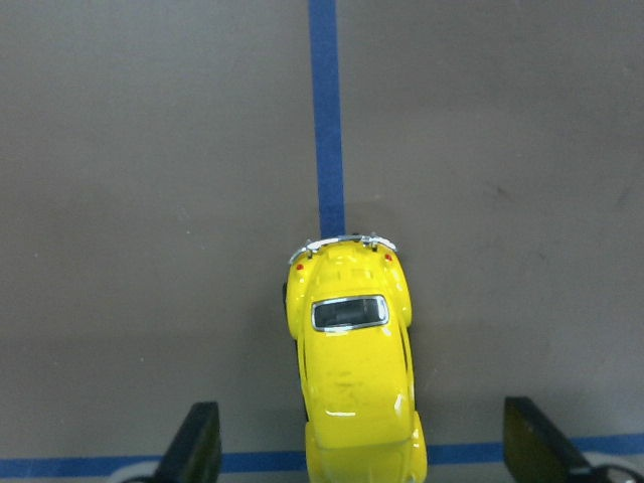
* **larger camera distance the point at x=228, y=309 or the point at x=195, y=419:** point at x=228, y=309
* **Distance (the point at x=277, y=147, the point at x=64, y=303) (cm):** 11.0
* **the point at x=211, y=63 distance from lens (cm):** 17.6
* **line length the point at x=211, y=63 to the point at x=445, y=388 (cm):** 16.2
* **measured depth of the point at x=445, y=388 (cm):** 19.8
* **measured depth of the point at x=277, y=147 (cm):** 18.1
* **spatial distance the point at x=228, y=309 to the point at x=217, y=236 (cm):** 3.1
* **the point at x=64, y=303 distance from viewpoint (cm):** 19.4
